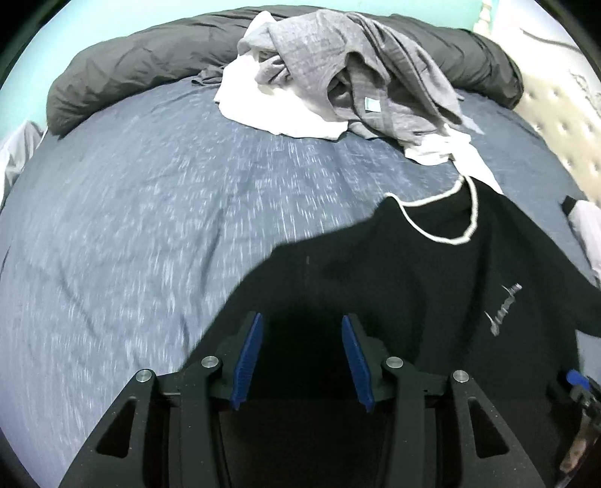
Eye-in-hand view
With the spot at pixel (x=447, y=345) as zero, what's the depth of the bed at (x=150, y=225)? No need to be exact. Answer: 5 cm
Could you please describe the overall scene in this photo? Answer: A black garment with a light-coloured collar edge lies on a bed with a blue-grey cover. Behind it are a heap of grey and white fabric and a dark, bulky roll of bedding, with part of a cream tufted surface at the right. Black gripper fingers with blue pads reach in from the bottom.
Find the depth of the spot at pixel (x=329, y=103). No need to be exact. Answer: 27 cm
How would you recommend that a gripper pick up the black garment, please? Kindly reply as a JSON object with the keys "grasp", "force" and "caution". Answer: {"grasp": "pinch a fold of the fabric near a shoulder", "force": "gentle but firm", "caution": "lift slowly and avoid catching the bed cover underneath"}
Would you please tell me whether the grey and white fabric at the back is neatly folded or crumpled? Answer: Crumpled in a heap
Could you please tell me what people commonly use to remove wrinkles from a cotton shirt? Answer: A clothes iron
